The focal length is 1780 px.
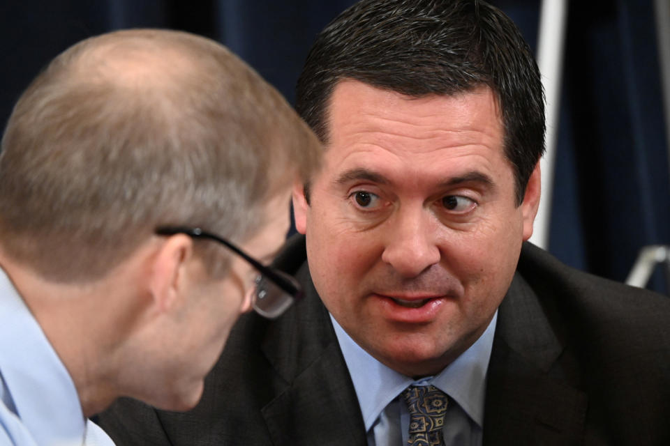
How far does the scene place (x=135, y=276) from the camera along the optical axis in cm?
187

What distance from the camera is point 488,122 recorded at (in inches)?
113

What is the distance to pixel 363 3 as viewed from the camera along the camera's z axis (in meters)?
3.08

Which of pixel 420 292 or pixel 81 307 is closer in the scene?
pixel 81 307

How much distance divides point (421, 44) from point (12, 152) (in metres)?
1.11

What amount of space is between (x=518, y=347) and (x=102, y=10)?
2.09m

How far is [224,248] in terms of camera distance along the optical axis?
1.94 meters

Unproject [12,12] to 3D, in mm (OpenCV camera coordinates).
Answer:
(-866, -567, 4785)

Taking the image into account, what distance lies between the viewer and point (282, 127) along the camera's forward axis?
2.00 m

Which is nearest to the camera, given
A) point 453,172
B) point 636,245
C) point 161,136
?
point 161,136

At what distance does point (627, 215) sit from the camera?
6.23 m

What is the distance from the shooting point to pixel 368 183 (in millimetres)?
2826

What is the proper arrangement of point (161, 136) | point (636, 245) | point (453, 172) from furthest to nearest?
point (636, 245) → point (453, 172) → point (161, 136)

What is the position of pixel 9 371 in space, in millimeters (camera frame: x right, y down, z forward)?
(-343, 157, 1877)

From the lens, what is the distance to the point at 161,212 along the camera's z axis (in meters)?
1.84

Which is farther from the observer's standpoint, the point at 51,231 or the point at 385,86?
the point at 385,86

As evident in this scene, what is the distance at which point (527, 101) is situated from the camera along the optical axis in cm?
300

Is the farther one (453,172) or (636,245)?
(636,245)

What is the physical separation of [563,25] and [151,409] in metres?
2.21

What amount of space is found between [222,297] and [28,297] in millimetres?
221

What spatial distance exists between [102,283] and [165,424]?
1.26 meters

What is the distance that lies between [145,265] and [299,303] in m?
1.55

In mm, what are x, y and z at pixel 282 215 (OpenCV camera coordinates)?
(-61, -9, 2072)
